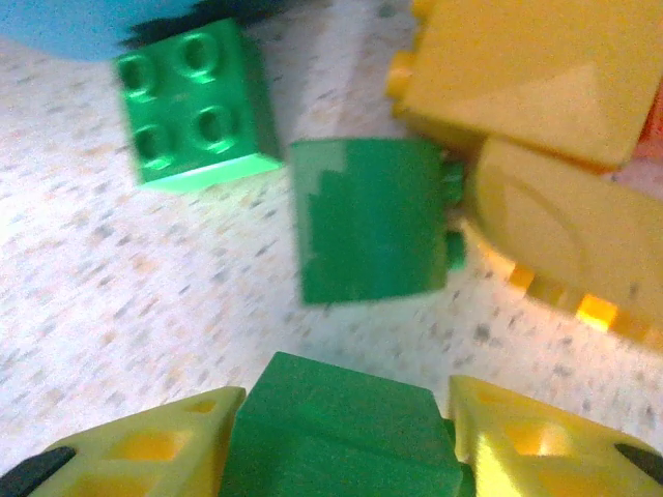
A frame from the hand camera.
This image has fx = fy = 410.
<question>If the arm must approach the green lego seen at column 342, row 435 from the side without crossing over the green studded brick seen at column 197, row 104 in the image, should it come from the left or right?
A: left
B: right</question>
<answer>B</answer>
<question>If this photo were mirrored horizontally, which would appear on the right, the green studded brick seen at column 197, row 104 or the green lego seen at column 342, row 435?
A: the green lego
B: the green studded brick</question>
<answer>B</answer>
